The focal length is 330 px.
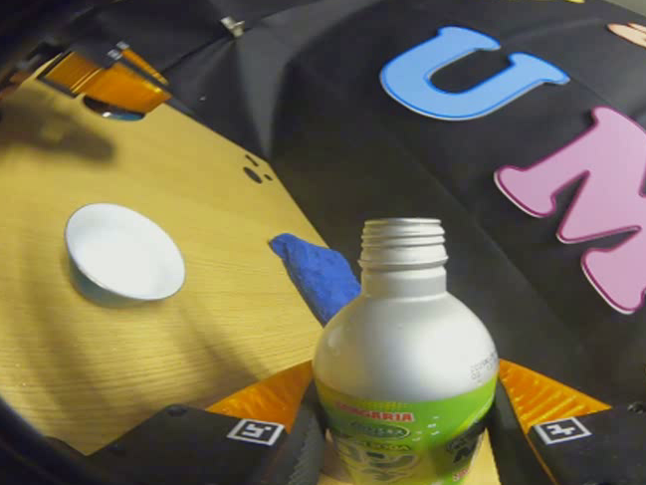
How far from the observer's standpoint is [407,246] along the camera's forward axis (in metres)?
0.097

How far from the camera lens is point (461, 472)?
99mm

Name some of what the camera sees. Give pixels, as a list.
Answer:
- teacup (124, 253)

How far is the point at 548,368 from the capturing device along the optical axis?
1.317ft

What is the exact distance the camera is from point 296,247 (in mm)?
451

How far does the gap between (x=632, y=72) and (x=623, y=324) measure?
56.7cm

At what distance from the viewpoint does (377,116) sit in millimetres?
557

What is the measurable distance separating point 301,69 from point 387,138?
0.242m

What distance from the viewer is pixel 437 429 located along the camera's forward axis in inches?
3.28

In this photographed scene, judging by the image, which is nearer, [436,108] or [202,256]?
[202,256]

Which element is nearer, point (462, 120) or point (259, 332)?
point (259, 332)

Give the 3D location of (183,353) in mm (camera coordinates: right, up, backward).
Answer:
(-100, -83, -192)

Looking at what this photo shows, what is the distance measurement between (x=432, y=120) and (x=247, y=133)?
1.274 feet

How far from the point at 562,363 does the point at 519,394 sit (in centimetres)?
47.6

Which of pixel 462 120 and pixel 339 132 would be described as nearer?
pixel 462 120

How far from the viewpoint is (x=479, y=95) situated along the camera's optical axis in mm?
453

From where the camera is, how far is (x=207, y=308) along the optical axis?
0.251 metres

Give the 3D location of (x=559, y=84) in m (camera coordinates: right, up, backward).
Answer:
(0.398, 0.334, -0.382)
